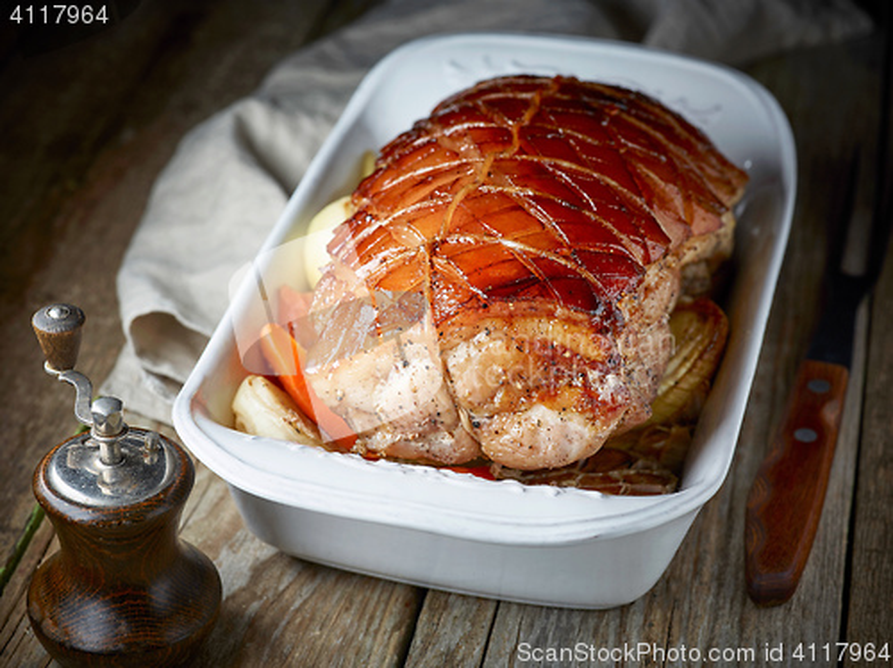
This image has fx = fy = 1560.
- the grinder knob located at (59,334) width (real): 0.018 m
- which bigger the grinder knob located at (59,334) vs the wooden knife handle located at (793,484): the wooden knife handle
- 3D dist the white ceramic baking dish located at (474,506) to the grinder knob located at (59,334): 0.184 m
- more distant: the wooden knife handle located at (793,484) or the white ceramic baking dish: the wooden knife handle
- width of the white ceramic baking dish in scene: 0.230 m
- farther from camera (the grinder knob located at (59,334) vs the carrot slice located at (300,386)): the carrot slice
